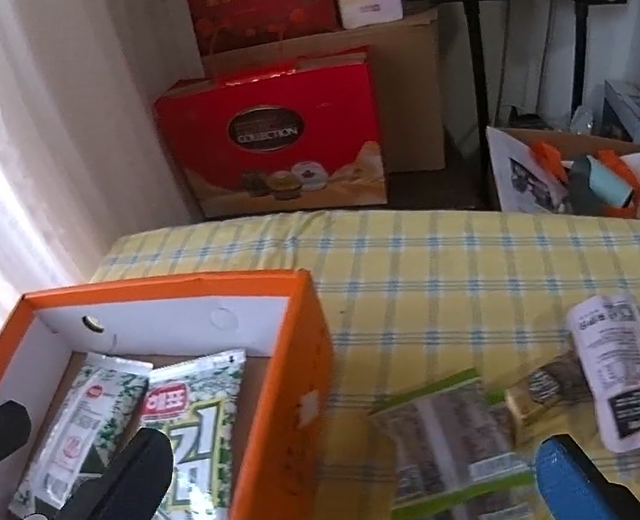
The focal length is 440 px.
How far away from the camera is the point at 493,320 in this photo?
0.272 m

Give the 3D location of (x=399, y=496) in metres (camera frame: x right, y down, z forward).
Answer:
(0.034, 0.105, 0.173)

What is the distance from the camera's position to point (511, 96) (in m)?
0.924

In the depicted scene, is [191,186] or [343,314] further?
[191,186]

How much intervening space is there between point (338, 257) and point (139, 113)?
1.127 ft

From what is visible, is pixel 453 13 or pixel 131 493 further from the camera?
pixel 453 13

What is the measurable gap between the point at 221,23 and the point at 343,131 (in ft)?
0.882

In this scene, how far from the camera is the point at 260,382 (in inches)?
10.56

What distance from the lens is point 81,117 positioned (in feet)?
1.410

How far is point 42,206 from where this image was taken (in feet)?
1.228

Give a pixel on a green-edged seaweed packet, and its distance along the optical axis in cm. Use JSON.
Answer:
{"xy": [454, 444], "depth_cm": 18.1}

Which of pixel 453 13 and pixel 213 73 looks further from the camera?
pixel 453 13

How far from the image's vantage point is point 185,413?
25.0 cm

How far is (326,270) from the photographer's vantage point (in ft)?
1.111

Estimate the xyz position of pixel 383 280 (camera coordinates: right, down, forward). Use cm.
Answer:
(4.6, 1.5, 31.9)

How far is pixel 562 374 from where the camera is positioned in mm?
210

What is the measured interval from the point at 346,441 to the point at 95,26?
500 mm

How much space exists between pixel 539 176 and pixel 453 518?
1.974ft
